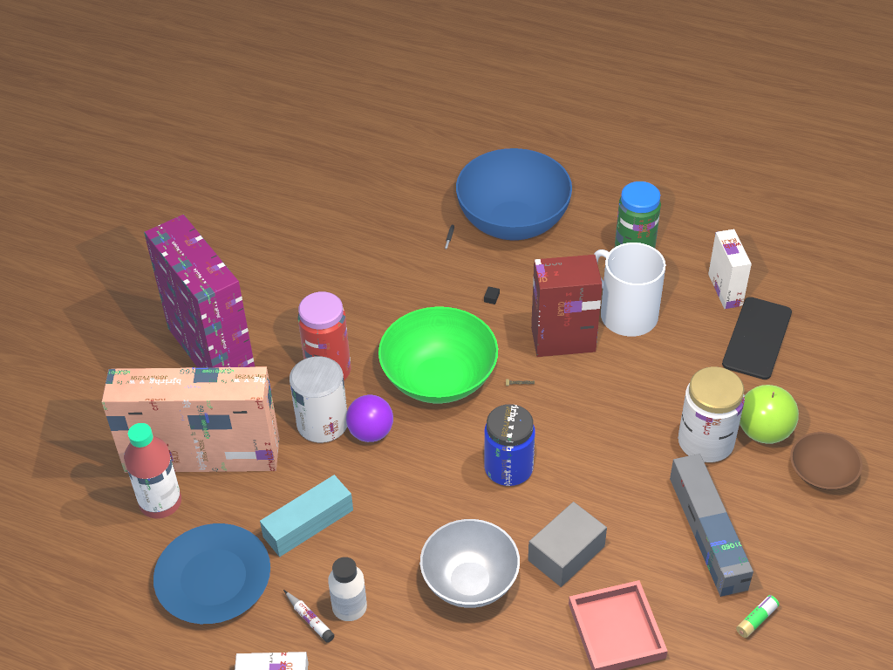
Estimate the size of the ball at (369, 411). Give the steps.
Real span ≈ 6.4 cm
Endpoints: (369, 395), (369, 441)
Apparent span = 441 − 395 = 46 px
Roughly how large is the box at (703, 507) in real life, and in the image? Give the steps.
Real span ≈ 19.9 cm
Endpoints: (682, 457), (740, 592)
Apparent span = √((740 − 682)² + (592 − 457)²) = 147 px
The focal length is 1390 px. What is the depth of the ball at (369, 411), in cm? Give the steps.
Distance from the camera = focal length × real span / apparent span = 1390 × 6.4 / 46 = 193.4 cm
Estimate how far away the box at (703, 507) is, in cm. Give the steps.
Distance from the camera = focal length × real span / apparent span = 1390 × 19.9 / 147 = 188.2 cm
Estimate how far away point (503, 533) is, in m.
1.814
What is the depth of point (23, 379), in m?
2.065
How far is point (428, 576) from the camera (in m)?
1.794
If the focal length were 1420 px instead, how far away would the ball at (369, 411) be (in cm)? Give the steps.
Distance from the camera = focal length × real span / apparent span = 1420 × 6.4 / 46 = 197.6 cm
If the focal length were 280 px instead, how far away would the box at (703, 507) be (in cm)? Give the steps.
Distance from the camera = focal length × real span / apparent span = 280 × 19.9 / 147 = 37.9 cm
